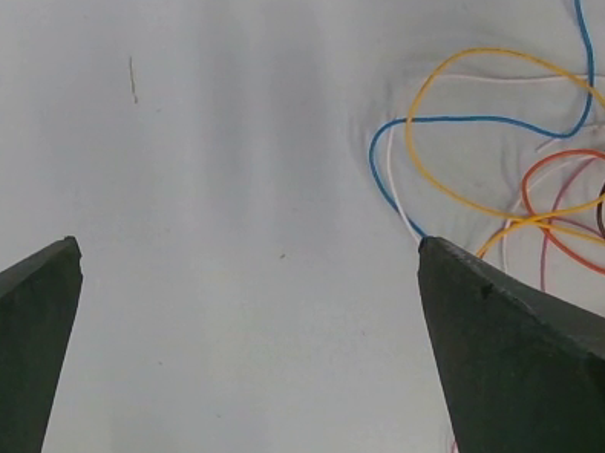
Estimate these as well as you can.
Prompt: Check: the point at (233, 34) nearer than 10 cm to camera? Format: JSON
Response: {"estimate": false}

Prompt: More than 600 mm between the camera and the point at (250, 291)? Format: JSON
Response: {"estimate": false}

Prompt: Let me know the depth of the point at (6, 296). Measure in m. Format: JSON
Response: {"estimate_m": 0.102}

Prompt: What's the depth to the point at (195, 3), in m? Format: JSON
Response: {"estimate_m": 0.298}

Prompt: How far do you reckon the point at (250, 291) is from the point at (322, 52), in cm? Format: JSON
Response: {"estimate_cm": 12.9}

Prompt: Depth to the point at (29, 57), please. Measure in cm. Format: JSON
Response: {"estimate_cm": 32.5}

